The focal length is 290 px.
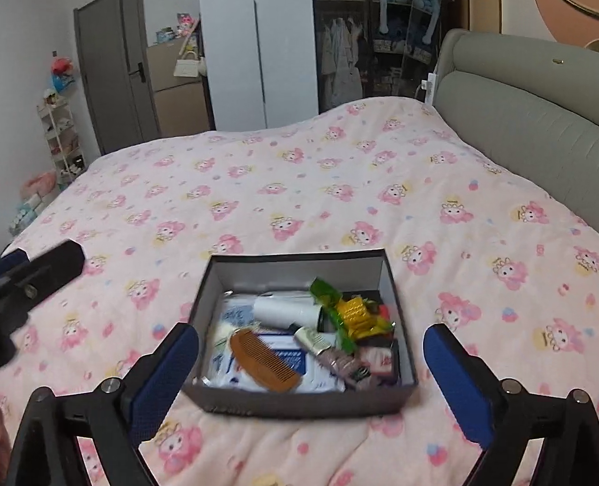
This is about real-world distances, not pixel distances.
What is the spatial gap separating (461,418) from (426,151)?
0.837 meters

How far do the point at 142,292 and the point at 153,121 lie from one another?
2486 millimetres

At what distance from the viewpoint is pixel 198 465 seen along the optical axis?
0.285m

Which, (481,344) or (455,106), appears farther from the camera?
(455,106)

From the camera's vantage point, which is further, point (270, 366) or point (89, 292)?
point (89, 292)

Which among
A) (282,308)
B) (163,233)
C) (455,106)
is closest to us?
(282,308)

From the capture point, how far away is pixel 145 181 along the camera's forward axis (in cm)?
94.6

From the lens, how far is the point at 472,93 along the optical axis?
899 mm

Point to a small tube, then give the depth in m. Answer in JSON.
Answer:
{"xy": [333, 356], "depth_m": 0.338}

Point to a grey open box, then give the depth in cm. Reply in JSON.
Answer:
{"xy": [296, 405], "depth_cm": 30.6}

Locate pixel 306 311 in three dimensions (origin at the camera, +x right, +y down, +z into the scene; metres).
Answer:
(0.010, 0.099, 0.406)

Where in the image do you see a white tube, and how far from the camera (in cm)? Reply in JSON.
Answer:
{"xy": [286, 312], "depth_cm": 41.2}

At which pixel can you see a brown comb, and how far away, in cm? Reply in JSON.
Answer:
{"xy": [265, 358], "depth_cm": 35.9}

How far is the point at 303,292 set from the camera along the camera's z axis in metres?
0.494

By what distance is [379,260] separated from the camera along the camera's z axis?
46.7 cm

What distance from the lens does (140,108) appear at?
2272 mm

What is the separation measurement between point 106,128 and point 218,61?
1.628 meters

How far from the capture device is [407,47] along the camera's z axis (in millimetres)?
1590

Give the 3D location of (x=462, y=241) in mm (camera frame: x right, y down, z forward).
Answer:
(336, -3, 524)

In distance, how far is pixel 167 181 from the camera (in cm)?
93.6

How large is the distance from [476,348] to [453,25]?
5.375 feet
